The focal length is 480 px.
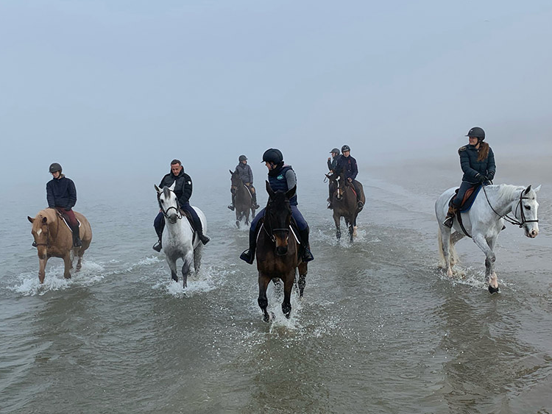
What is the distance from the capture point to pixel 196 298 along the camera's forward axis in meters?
9.65

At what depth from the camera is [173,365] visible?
6420 mm

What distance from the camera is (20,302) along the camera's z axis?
31.8 ft

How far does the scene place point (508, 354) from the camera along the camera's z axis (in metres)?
6.34

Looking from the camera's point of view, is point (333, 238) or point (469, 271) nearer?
point (469, 271)

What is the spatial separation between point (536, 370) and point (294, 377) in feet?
9.50

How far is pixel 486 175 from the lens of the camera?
32.7ft

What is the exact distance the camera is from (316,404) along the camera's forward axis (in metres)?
5.23

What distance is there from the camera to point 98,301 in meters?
9.60

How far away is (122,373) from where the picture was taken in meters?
6.22

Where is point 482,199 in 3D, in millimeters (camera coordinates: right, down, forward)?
(4131, -137, 9804)

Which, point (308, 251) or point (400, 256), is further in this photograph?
point (400, 256)

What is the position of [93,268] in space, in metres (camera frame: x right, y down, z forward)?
(-4.81, 1.62, 12.48)

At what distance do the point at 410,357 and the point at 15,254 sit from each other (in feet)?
44.6

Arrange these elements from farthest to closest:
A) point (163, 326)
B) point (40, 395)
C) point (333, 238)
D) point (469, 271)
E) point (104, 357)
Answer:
point (333, 238)
point (469, 271)
point (163, 326)
point (104, 357)
point (40, 395)

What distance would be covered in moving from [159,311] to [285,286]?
9.03 ft

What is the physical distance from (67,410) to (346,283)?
21.3ft

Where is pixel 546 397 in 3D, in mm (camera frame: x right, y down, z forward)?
(2854, 2021, 5194)

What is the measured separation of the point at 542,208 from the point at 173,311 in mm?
16963

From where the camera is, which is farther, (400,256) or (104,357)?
(400,256)

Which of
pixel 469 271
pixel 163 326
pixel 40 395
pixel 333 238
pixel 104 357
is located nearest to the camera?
pixel 40 395

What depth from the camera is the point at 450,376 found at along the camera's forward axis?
5804mm

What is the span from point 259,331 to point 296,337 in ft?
2.22
